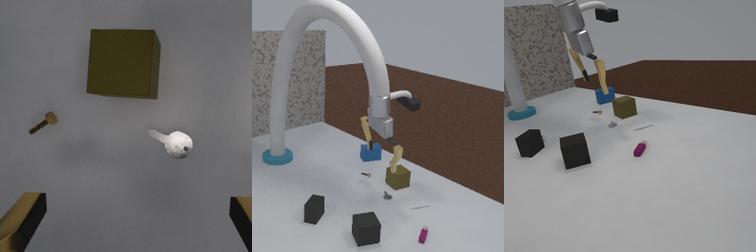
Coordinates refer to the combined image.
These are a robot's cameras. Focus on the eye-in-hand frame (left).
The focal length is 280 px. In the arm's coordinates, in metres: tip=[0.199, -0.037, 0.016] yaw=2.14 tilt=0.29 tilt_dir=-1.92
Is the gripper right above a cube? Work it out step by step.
Cube: at (124, 64)
Going straight down, the gripper lands at: (160, 164)
Offset right in the picture ≈ -0.022 m
Offset up in the picture ≈ 0.081 m
Picture right, in the arm's axes = (cos(yaw), sin(yaw)) = (cos(2.14), sin(2.14)) = (-0.539, 0.842)
Picture up, in the arm's axes = (-sin(yaw), cos(yaw)) = (-0.842, -0.539)
Move = offset right * picture right + offset up * picture up = -0.022 * (-0.539, 0.842) + 0.081 * (-0.842, -0.539) = (-0.056, -0.062) m
Target = tip + move = (0.199, -0.037) + (-0.056, -0.062) = (0.143, -0.099) m
Distance to move = sqrt((-0.056)^2 + (-0.062)^2) = 0.084 m
Lined up (within 0.02 m)? 0.084 >= 0.02, so no
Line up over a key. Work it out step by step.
Key: at (174, 142)
Going straight down, the gripper lands at: (160, 164)
Offset right in the picture ≈ 0.013 m
Offset up in the picture ≈ 0.020 m
Picture right, in the arm's axes = (cos(yaw), sin(yaw)) = (cos(2.14), sin(2.14)) = (-0.539, 0.842)
Picture up, in the arm's axes = (-sin(yaw), cos(yaw)) = (-0.842, -0.539)
Move = offset right * picture right + offset up * picture up = 0.013 * (-0.539, 0.842) + 0.020 * (-0.842, -0.539) = (-0.024, 0.000) m
Target = tip + move = (0.199, -0.037) + (-0.024, 0.000) = (0.175, -0.037) m
Distance to move = sqrt((-0.024)^2 + 0.000^2) = 0.024 m
Lined up already (within 0.02 m)? 0.024 >= 0.02, so no
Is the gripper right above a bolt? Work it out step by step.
Bolt: at (49, 119)
Going straight down, the gripper lands at: (160, 164)
Offset right in the picture ≈ -0.099 m
Offset up in the picture ≈ 0.038 m
Picture right, in the arm's axes = (cos(yaw), sin(yaw)) = (cos(2.14), sin(2.14)) = (-0.539, 0.842)
Picture up, in the arm's axes = (-sin(yaw), cos(yaw)) = (-0.842, -0.539)
Move = offset right * picture right + offset up * picture up = -0.099 * (-0.539, 0.842) + 0.038 * (-0.842, -0.539) = (0.021, -0.104) m
Target = tip + move = (0.199, -0.037) + (0.021, -0.104) = (0.220, -0.141) m
Distance to move = sqrt(0.021^2 + (-0.104)^2) = 0.106 m
Lined up (within 0.02 m)? 0.106 >= 0.02, so no
